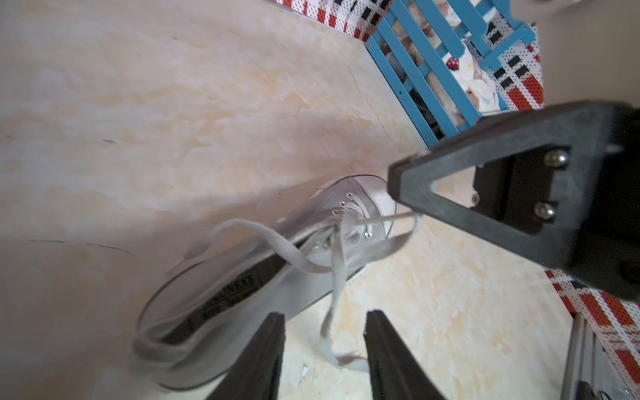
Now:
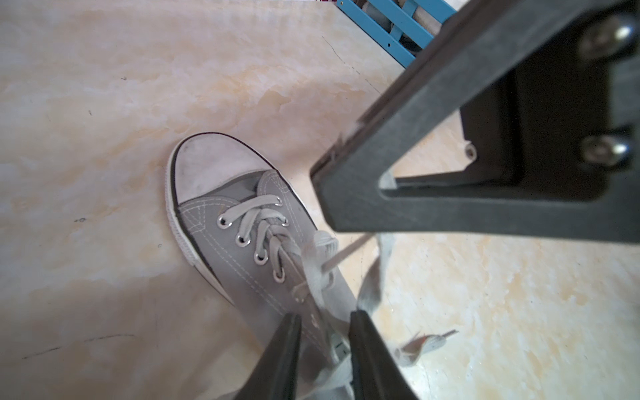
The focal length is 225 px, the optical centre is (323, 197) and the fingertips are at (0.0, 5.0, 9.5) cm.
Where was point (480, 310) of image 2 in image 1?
[425, 331]
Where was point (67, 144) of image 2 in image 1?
[112, 74]
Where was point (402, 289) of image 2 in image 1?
[366, 293]
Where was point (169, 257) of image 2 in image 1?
[178, 199]
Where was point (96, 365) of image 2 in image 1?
[92, 267]
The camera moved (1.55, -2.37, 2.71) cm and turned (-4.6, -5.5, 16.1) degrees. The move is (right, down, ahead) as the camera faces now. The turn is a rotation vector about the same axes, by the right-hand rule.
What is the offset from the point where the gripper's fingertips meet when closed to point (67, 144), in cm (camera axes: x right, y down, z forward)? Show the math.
In image 1: (112, 74)
Lens distortion: small
With the camera's turn undone = (112, 74) rotated by (4.6, 5.5, -16.1) degrees = (117, 120)
Shift in x = 117 - 67 = 50 px
Pixels from centre = 117 - 323 = -206 px
Depth = (focal length * move right - pixels from centre * move ahead) / shift = (225 * 1.55 - (-206) * 2.71) / 50 = (348.75 - (-558.26)) / 50 = 907.01 / 50 = 18.1 cm
Right of the camera ~ -20.7 cm
Down from the camera ~ -4.0 cm
From the fingertips = (right, down, depth) - fingertips = (-20.7, -4.0, 18.1) - (0.0, 5.0, 9.5) = (-20.7, -9.0, 8.6) cm
Would closing now pinch that exact spot? no
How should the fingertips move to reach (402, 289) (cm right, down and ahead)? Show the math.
In image 1: (366, 293)
Lens distortion: small
With the camera's turn undone = (366, 293) rotated by (4.6, 5.5, -16.1) degrees = (410, 256)
Shift in y = 256 - 289 = -33 px
Pixels from centre = 256 - 197 = 59 px
Depth = (focal length * move down - pixels from centre * move ahead) / shift = (225 * (-2.37) - 59 * 2.71) / (-33) = (-533.25 - 159.89) / (-33) = -693.14 / (-33) = 21.0 cm
Right of the camera ~ 7.4 cm
Down from the camera ~ 8.1 cm
From the fingertips = (right, down, depth) - fingertips = (7.4, 8.1, 21.0) - (0.0, 5.0, 9.5) = (7.4, 3.1, 11.5) cm
Would closing now pinch that exact spot? no
